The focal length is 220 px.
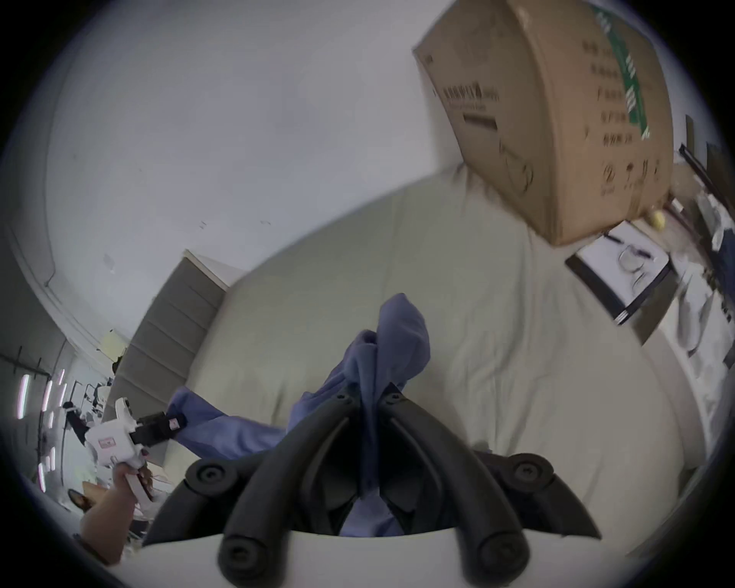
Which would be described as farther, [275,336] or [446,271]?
[275,336]

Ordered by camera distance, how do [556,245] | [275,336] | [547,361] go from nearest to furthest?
1. [547,361]
2. [556,245]
3. [275,336]

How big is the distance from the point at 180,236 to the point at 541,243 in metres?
1.633

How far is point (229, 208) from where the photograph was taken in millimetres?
889

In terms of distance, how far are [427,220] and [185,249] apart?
138.5cm

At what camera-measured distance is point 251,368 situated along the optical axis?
0.576 meters

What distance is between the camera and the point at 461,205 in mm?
562

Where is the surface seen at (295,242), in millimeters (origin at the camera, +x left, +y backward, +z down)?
(365, -1049, -265)

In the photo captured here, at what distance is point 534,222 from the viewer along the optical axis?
377 millimetres

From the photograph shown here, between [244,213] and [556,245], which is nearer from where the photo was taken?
[556,245]

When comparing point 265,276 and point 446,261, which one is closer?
point 446,261

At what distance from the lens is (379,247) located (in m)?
0.622

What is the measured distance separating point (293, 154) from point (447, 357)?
896 mm

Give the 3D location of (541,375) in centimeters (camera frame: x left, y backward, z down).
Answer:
(-24.9, -23.3, 11.6)

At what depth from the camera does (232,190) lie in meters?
0.824

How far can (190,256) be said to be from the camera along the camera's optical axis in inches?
41.41

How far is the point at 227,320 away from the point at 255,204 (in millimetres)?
574

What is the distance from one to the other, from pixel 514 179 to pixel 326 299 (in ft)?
1.889

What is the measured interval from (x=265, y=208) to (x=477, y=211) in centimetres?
89.3

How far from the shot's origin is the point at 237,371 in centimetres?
60.7

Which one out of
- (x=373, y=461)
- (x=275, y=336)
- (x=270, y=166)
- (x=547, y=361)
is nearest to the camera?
(x=373, y=461)

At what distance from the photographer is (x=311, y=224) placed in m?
0.984

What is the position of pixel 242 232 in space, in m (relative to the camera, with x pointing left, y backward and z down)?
(0.652, -0.996, -0.324)
